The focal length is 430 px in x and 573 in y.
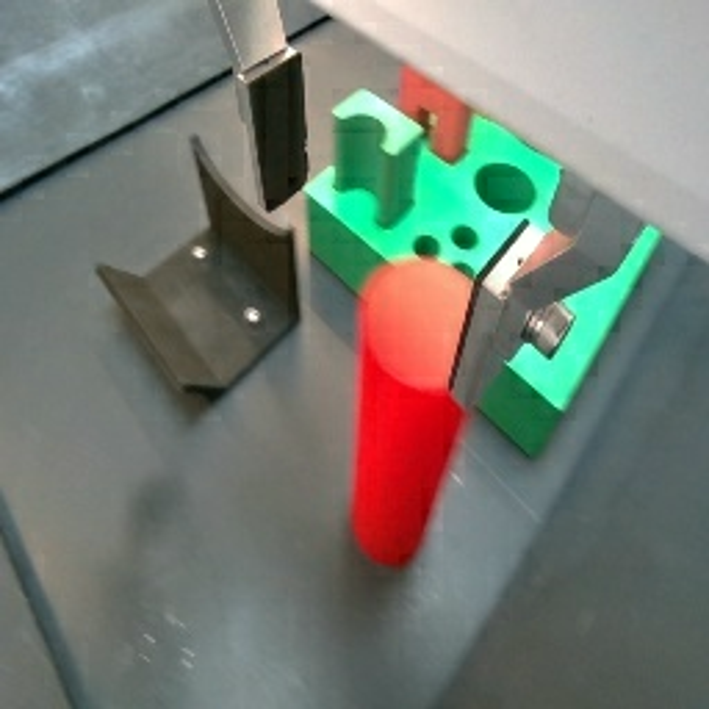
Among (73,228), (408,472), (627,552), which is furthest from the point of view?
(73,228)

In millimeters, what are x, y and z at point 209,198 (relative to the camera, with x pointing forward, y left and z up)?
(365, 116, 99)

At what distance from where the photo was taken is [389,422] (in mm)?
167

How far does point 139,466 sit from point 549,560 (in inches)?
10.46

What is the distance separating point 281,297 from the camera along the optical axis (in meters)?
0.351

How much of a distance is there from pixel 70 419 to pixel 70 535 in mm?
68

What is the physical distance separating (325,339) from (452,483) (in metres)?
0.128

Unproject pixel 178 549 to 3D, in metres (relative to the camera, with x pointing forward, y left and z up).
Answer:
(0.271, 0.106, -0.092)

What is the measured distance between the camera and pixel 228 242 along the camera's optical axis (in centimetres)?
37.9

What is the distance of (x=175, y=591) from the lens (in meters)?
0.260

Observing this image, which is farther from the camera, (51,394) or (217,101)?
(217,101)

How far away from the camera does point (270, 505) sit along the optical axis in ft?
0.933

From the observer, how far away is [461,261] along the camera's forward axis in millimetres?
318

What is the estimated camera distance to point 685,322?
32.7cm

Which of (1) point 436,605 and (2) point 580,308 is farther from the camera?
(2) point 580,308

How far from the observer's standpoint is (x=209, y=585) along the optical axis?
26.1cm

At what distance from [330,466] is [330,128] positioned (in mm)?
307

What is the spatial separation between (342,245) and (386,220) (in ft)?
0.139

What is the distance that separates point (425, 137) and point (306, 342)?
0.179m

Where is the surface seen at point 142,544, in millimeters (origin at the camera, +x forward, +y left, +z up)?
(272, 129, -90)

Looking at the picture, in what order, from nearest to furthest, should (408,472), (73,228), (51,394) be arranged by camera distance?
(408,472)
(51,394)
(73,228)

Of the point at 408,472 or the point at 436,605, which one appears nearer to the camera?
the point at 408,472

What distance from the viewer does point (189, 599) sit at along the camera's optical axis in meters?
0.258
